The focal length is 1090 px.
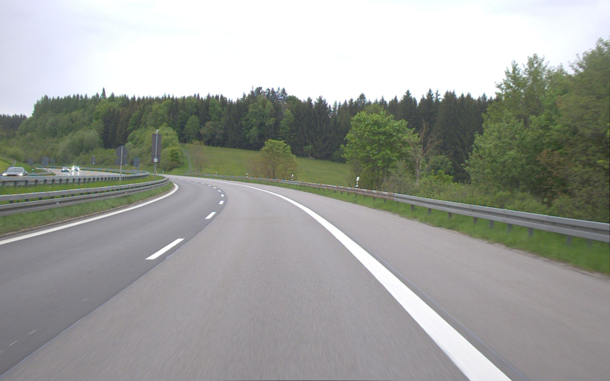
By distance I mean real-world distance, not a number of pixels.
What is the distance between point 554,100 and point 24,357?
143 ft

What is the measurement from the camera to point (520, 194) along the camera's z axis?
4747cm

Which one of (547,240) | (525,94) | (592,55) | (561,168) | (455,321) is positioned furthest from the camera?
(525,94)

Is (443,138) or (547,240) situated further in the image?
(443,138)

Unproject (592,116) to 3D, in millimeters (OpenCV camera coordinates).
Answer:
(9964, -2414, 37527)

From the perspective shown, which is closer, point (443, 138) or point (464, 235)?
point (464, 235)

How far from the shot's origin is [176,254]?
20574 millimetres

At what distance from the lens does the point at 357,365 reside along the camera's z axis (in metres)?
8.68

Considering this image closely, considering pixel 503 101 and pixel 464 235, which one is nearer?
pixel 464 235

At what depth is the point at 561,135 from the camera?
43044 mm

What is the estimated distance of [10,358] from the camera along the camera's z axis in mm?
9000

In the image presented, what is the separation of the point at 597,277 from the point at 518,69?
40.2 metres

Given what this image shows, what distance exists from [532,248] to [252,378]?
1484 centimetres

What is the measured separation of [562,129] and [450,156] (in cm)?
3160

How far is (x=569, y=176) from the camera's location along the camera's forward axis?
4563 centimetres

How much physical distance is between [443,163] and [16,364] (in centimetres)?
7204

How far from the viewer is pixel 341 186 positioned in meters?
73.2

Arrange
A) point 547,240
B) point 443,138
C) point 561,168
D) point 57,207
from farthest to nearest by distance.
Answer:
1. point 443,138
2. point 561,168
3. point 57,207
4. point 547,240

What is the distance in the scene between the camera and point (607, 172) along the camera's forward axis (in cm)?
3843

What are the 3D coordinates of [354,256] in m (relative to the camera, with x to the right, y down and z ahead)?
(0.97, 1.30, 20.28)

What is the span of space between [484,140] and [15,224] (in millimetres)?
26980

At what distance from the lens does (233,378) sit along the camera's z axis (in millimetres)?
8155

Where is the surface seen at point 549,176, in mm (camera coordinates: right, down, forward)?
(10892, -460, 48170)
